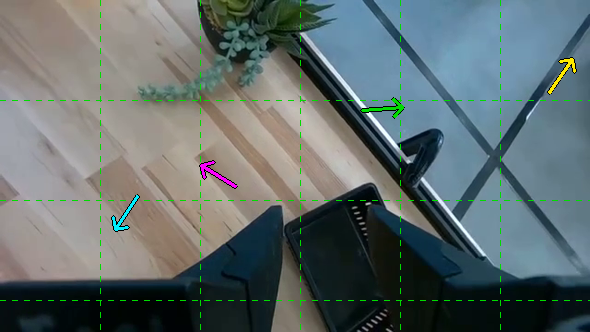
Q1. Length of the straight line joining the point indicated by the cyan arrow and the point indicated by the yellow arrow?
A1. Roughly 3.400 metres in a straight line.

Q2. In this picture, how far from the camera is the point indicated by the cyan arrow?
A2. Maybe 0.286 metres.

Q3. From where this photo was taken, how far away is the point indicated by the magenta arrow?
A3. Approximately 0.330 metres.

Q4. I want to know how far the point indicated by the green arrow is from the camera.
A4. That's 1.692 metres.

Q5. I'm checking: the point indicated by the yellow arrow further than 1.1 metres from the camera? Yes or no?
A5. yes

